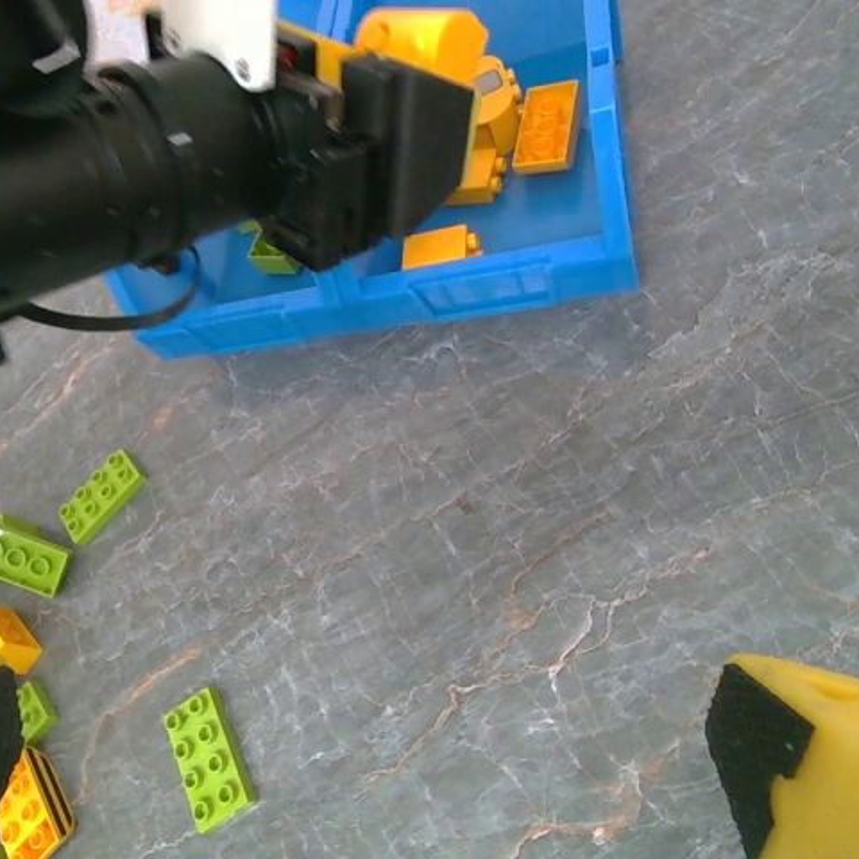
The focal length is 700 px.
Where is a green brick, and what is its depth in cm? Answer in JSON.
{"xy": [219, 791], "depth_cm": 34.8}
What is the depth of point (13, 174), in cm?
17.7
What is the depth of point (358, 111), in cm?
22.9
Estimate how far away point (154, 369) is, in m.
0.517
